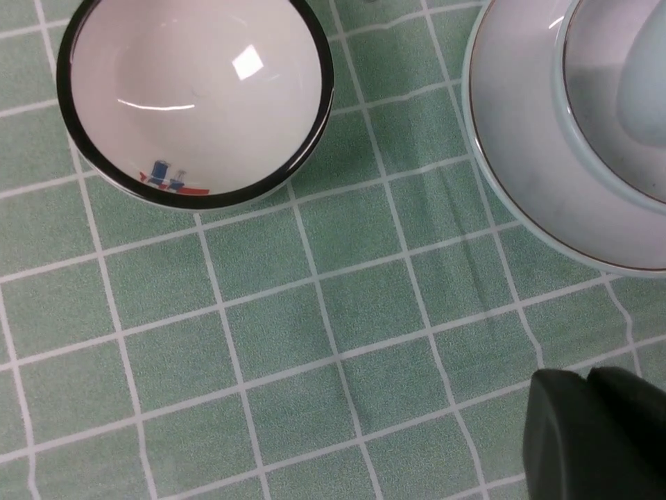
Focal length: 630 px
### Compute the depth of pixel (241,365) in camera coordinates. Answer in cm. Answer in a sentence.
The camera sees pixel (241,365) at a depth of 29.6 centimetres.

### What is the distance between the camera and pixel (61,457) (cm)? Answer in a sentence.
Looking through the camera, pixel (61,457) is about 28.3 centimetres away.

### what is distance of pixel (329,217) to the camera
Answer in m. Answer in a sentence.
The z-distance from the camera to pixel (329,217) is 0.311 metres.

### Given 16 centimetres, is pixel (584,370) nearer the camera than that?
No

